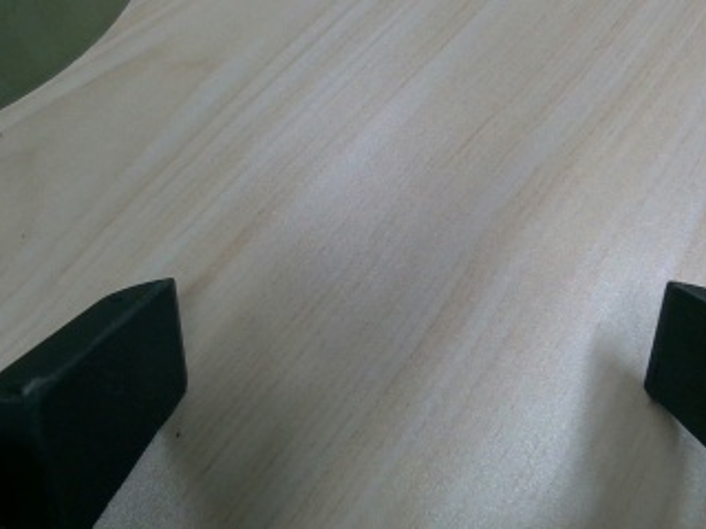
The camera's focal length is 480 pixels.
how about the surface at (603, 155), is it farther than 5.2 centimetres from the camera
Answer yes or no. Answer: Yes.
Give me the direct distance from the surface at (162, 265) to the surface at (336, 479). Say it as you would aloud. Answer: Six centimetres.
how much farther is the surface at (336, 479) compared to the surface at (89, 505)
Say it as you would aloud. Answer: Three centimetres.
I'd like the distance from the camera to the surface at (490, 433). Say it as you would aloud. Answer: Nine centimetres.
